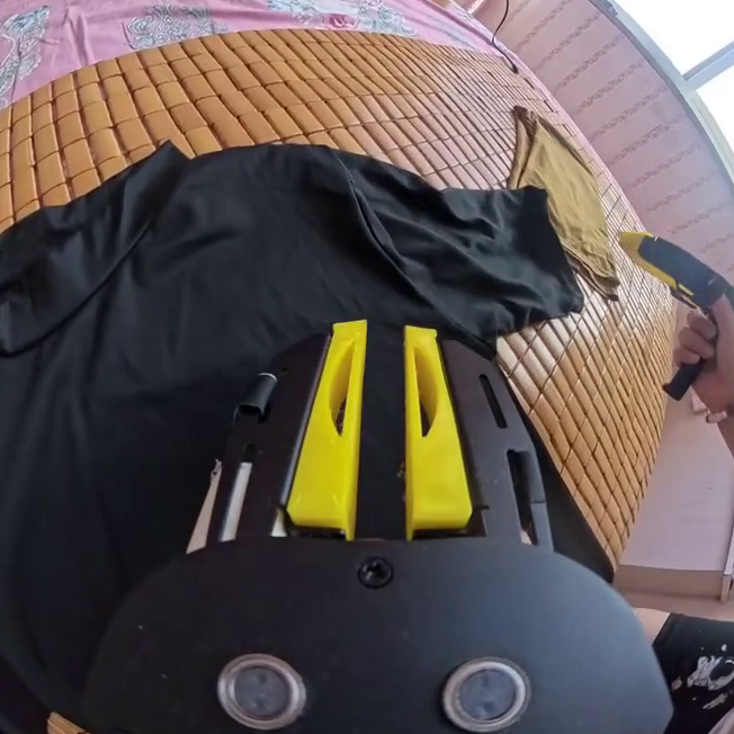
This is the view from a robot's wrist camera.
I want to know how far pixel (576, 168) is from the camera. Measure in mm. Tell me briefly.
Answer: 406 mm, roughly.
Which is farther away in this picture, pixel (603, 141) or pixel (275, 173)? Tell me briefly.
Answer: Farther: pixel (603, 141)
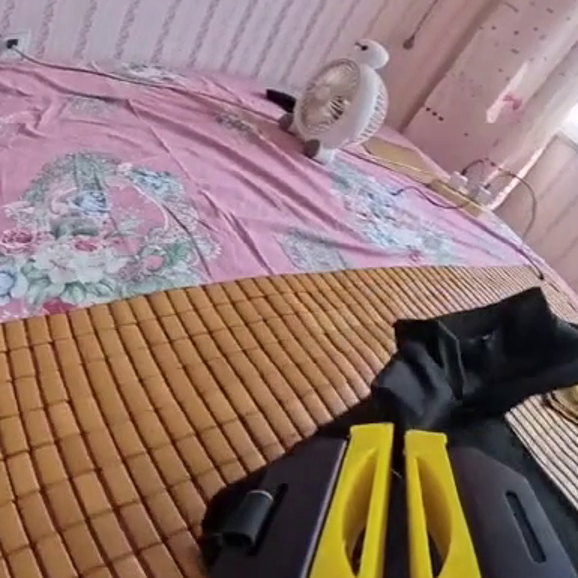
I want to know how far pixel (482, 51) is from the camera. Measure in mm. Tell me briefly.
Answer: 1635 mm, roughly.
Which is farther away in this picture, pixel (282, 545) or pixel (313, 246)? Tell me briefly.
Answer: Farther: pixel (313, 246)
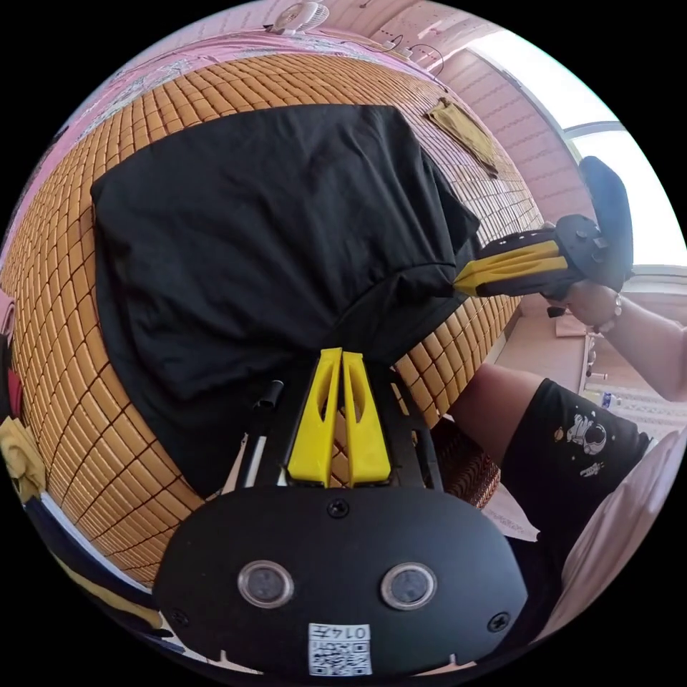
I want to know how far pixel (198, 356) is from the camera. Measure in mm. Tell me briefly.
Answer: 121 mm, roughly.
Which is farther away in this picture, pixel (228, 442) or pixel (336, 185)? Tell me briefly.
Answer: Farther: pixel (336, 185)
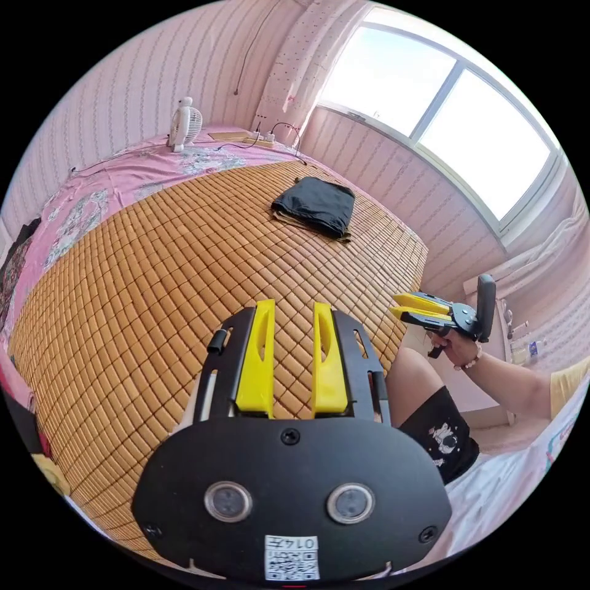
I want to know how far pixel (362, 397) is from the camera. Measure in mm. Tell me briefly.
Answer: 62 mm, roughly.
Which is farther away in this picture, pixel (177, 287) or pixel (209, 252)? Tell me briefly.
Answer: Farther: pixel (209, 252)
